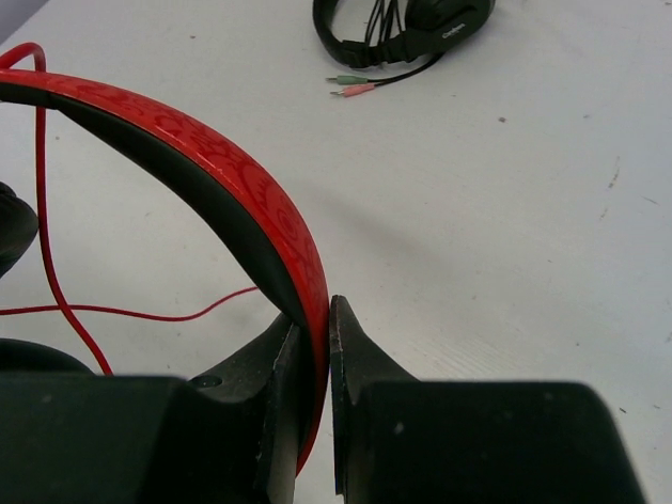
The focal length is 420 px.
How much distance separates the camera from the red headband at (241, 189)? In m, please. Reply in plain English.

0.104 meters.

Looking at this photo, is the spot at (508, 193) or the spot at (546, 325) farther from where the picture was taken? Reply in plain English.

The spot at (508, 193), it's more distant.

Find the distance between the spot at (339, 59) and the camera. In m, please. Reply in plain English.

About 0.465 meters from the camera.

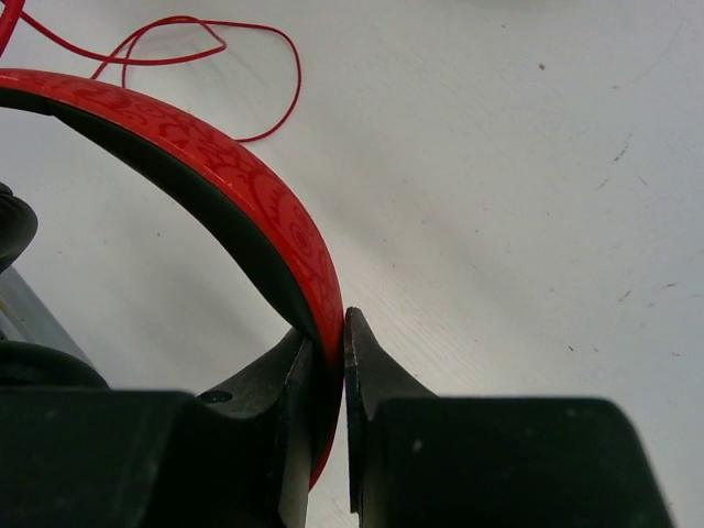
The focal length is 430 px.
How much distance separates the camera from the red headband at (259, 202)? In m, please. Reply in plain English.

0.104 meters.

Looking at this photo, is the spot at (36, 328) or the spot at (389, 367) farther from where the picture was taken? Reply in plain English.

The spot at (36, 328), it's more distant.

Find the distance between the spot at (69, 81) and the camera. In m, please. Reply in plain English.

About 0.103 meters from the camera.

